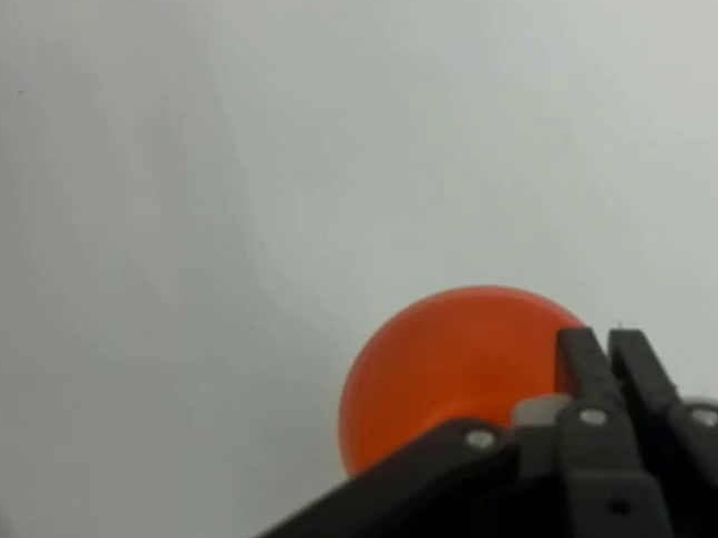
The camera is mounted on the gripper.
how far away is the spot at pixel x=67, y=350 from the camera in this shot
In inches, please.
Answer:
14.1
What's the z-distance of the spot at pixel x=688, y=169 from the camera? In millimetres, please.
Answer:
344
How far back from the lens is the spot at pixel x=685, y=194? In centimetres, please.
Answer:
34.7
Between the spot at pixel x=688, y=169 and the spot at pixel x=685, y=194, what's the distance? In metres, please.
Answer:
0.011
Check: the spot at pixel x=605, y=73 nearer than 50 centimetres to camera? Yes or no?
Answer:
Yes.
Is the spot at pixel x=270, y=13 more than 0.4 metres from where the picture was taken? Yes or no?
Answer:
No.
